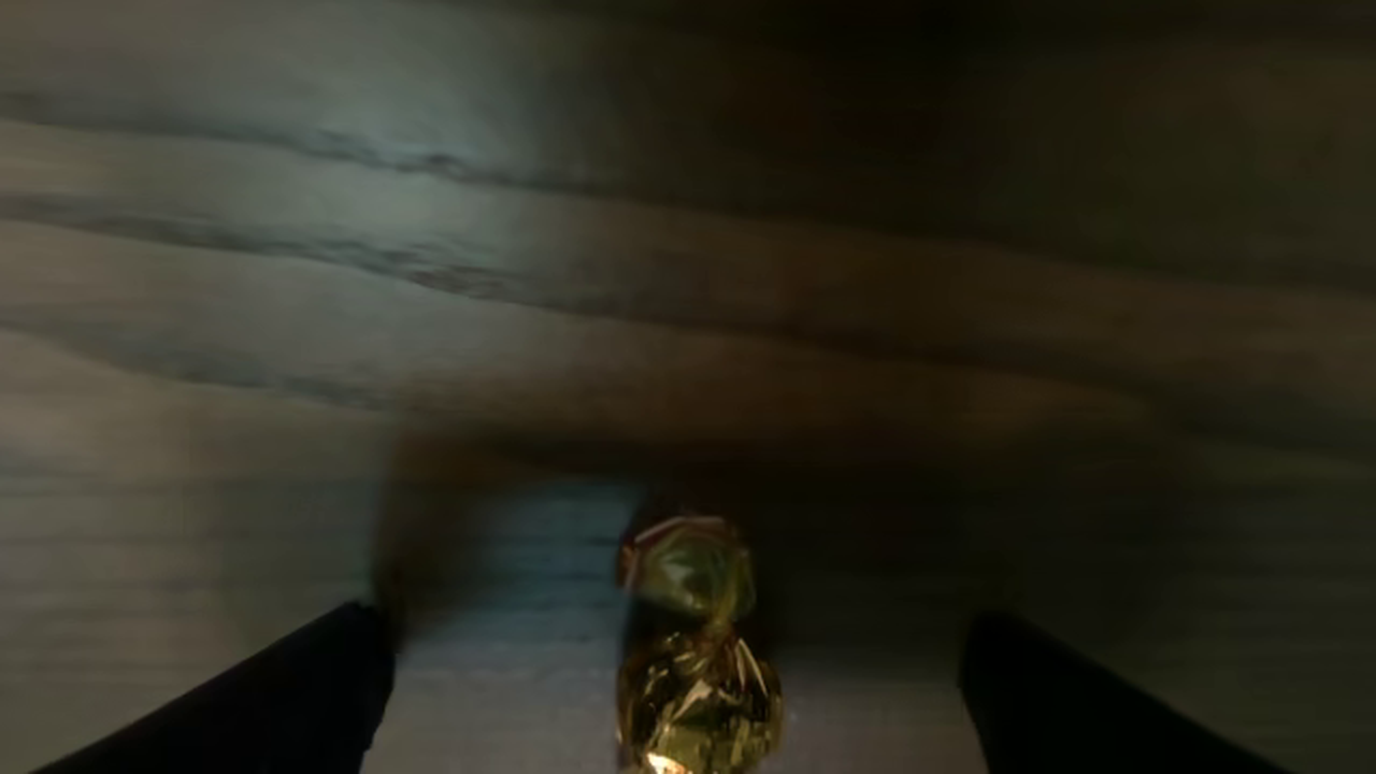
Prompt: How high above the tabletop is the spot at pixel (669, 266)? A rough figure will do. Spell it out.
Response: zero millimetres

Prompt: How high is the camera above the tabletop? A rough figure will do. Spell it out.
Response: eighty-four millimetres

